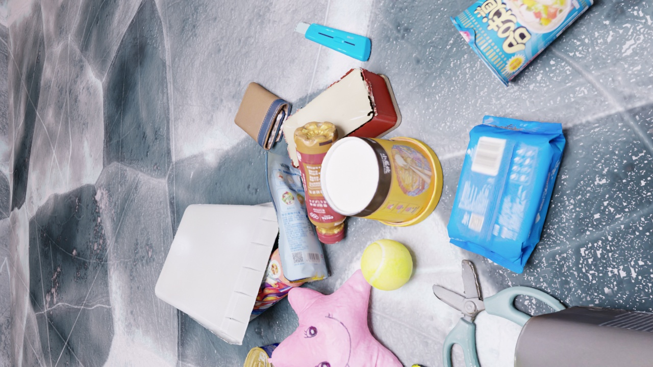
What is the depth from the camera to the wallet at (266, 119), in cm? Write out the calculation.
Edge pixels: (238, 108), (282, 135)
Real size across the line of sight ≈ 9.0 cm
Apparent size = √((282 - 238)² + (135 - 108)²) = 52 px
Focal length ≈ 470 px
Depth = focal length · real size / apparent size = 470 · 9.0 / 52 = 81.3 cm
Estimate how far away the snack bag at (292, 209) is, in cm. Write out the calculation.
Edge pixels: (282, 155), (307, 281)
Real size across the line of sight ≈ 18.9 cm
Apparent size = √((307 - 282)² + (281 - 155)²) = 128 px
Depth = focal length · real size / apparent size = 470 · 18.9 / 128 = 69.4 cm
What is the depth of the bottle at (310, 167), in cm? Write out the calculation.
Edge pixels: (315, 121), (325, 244)
Real size across the line of sight ≈ 16.9 cm
Apparent size = √((325 - 315)² + (244 - 121)²) = 123 px
Depth = focal length · real size / apparent size = 470 · 16.9 / 123 = 64.6 cm
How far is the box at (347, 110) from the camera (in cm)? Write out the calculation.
Edge pixels: (282, 133), (394, 94)
Real size across the line of sight ≈ 16.8 cm
Apparent size = √((394 - 282)² + (133 - 94)²) = 119 px
Depth = focal length · real size / apparent size = 470 · 16.8 / 119 = 66.4 cm
